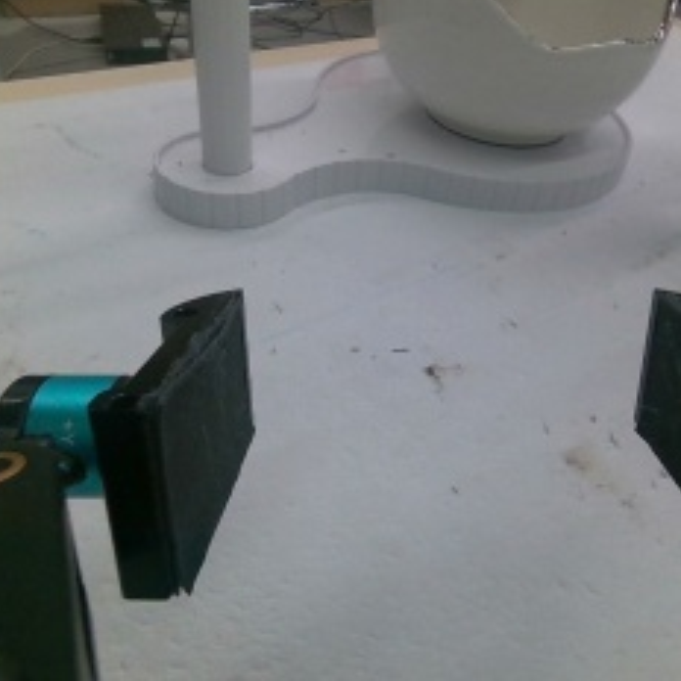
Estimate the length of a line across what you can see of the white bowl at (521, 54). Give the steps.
Physical span ≈ 11.6 cm
Edges: (388, 61), (653, 61)
Span in pixels = 653 - 388 = 265 px
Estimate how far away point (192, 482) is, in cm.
8.1
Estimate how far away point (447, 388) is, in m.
0.202
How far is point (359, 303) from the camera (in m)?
0.228
